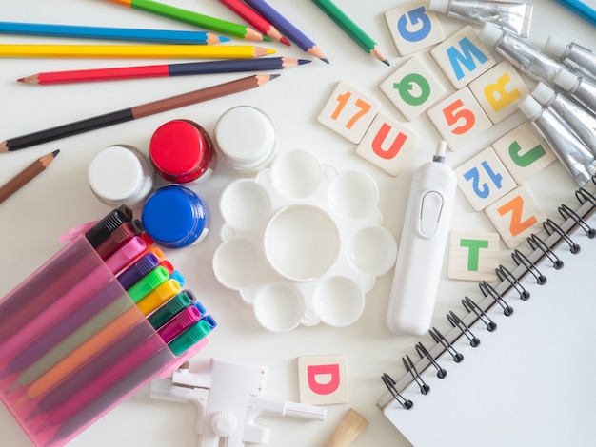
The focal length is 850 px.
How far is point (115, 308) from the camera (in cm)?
45.9
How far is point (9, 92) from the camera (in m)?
0.51
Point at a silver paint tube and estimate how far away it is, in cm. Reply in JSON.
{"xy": [521, 53], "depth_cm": 49.8}
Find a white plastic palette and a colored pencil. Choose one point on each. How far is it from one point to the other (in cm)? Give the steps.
White plastic palette: pixel (303, 242), depth ≈ 50.6 cm
Colored pencil: pixel (163, 71), depth ≈ 50.0 cm
Gap across the image ≈ 13.0 cm
Depth gap = 50.6 − 50.0 = 0.6 cm
Straight-line distance = √(gap across the image² + depth gap²) = √(13.0² + 0.6²) = 13.0 cm
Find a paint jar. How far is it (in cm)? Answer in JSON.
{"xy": [175, 217], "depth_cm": 47.5}
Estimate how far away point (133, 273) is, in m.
0.46
